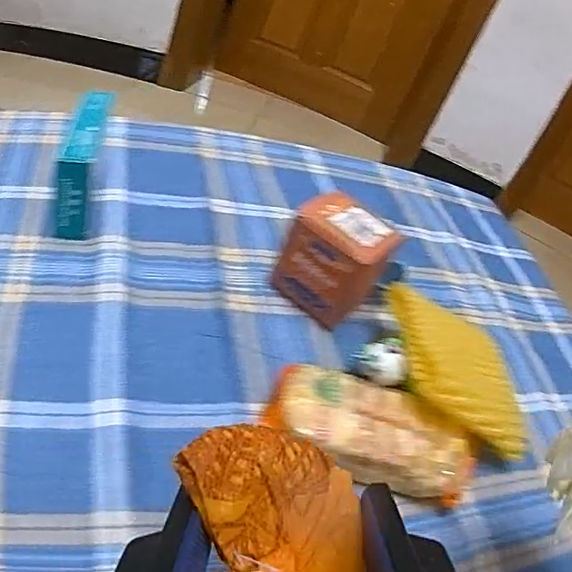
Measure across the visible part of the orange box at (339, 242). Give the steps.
True size ≈ 6.0 cm
Edge pixels: (295, 304), (364, 209)
Size in pixels = √((364 - 295)² + (304 - 209)²) = 117 px
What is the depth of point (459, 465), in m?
0.216
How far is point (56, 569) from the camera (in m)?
0.150
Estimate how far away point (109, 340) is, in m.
0.216
